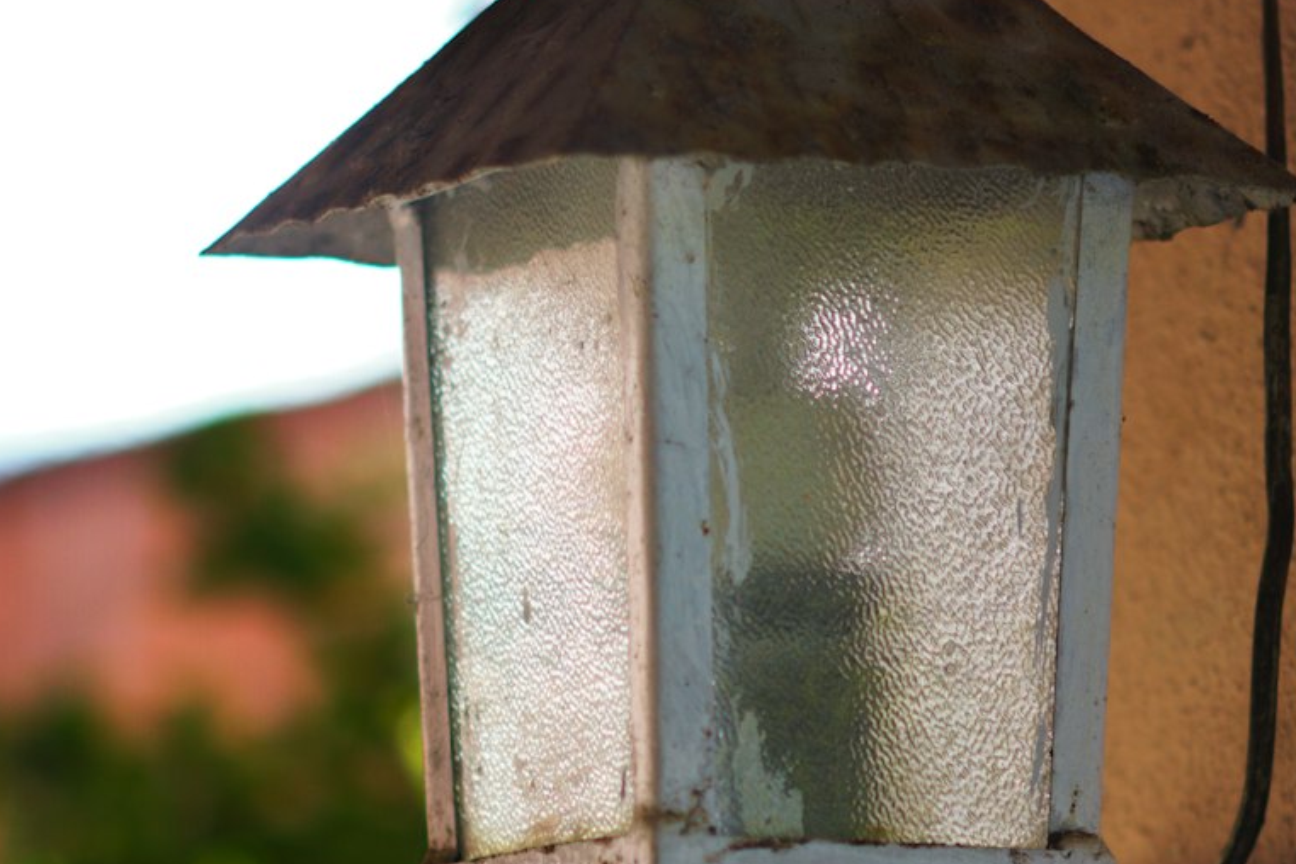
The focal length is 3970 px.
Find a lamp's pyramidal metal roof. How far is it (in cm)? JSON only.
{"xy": [759, 56], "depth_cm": 71.7}
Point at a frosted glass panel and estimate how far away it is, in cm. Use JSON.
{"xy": [529, 504], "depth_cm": 78.2}
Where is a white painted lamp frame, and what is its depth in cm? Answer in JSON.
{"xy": [682, 626], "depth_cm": 73.4}
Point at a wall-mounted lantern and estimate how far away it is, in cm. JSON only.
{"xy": [793, 504], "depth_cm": 75.0}
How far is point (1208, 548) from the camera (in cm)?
88.9
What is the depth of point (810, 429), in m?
0.75
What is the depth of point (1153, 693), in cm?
90.7
